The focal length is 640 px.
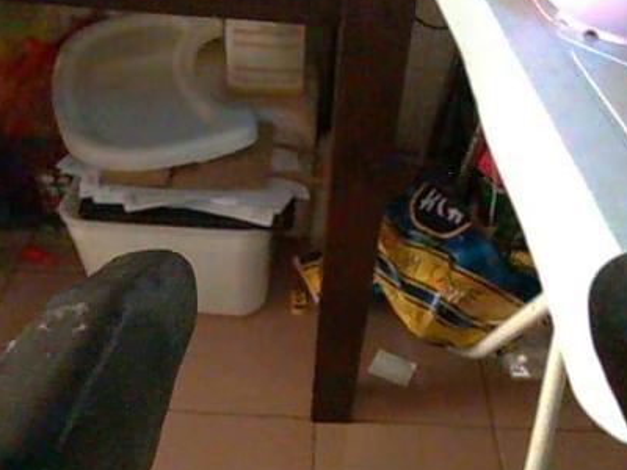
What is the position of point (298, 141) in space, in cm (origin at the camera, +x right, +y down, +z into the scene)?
(-2.3, -14.8, 102.3)

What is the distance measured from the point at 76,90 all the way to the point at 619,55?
90.2 cm

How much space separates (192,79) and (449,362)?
62.1 centimetres

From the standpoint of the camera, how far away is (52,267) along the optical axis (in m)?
1.138

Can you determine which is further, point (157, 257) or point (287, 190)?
point (287, 190)

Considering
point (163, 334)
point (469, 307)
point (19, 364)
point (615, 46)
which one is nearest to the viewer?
point (19, 364)

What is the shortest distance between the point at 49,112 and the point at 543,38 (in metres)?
0.945

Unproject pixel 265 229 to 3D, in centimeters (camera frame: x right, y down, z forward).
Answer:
(-6.9, -0.7, 93.0)

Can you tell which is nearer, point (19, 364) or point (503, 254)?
point (19, 364)

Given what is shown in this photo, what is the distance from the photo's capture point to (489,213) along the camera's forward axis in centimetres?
94.8

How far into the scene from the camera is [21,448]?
5.9cm

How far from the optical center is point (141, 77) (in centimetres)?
106.7

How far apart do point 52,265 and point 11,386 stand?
3.802ft

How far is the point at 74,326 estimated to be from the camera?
72mm

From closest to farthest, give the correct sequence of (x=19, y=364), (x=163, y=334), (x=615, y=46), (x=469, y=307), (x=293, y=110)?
(x=19, y=364), (x=163, y=334), (x=615, y=46), (x=469, y=307), (x=293, y=110)

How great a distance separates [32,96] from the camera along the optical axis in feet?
3.470

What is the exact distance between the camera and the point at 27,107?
1064 millimetres

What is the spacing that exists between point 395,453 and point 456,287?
0.822 feet

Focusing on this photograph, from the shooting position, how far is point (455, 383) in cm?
97.2

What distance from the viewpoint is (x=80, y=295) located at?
3.05 inches

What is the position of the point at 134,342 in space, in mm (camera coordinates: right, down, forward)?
(-21, 13, 77)

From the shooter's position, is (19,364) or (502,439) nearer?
(19,364)
